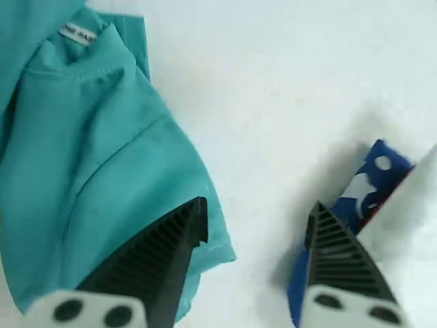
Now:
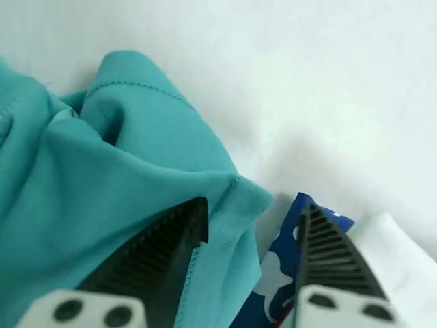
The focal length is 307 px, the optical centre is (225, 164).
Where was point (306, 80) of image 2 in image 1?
[384, 73]
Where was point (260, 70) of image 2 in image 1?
[357, 62]
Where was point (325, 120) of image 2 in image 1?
[393, 100]
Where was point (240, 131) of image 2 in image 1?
[341, 96]
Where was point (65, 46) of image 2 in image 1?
[248, 26]
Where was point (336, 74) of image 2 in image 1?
[402, 72]
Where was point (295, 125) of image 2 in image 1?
[375, 99]
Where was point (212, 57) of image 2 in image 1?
[330, 48]
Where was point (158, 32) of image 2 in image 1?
[301, 28]
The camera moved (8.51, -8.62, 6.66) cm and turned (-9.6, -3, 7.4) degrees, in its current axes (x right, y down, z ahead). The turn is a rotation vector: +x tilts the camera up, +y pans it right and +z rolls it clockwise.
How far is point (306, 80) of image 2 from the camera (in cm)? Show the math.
In image 1: (384, 73)
Lens distortion: small
With the camera's turn undone = (384, 73) rotated by (9.6, 3, -7.4) degrees = (400, -14)
Parallax in x = 400 - 306 = 94 px
Pixels from centre = 400 - 225 = 175 px
Depth = (focal length * move right - pixels from centre * move ahead) / parallax = (307 * 8.51 - 175 * 6.66) / 94 = (2612.57 - 1165.5) / 94 = 1447.07 / 94 = 15.4 cm
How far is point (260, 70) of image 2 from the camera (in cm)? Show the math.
In image 1: (357, 62)
Lens distortion: small
With the camera's turn undone = (357, 62) rotated by (9.6, 3, -7.4) degrees = (369, -22)
Parallax in x = 369 - 260 = 109 px
Pixels from centre = 369 - 225 = 144 px
Depth = (focal length * move right - pixels from centre * move ahead) / parallax = (307 * 8.51 - 144 * 6.66) / 109 = (2612.57 - 959.04) / 109 = 1653.53 / 109 = 15.2 cm
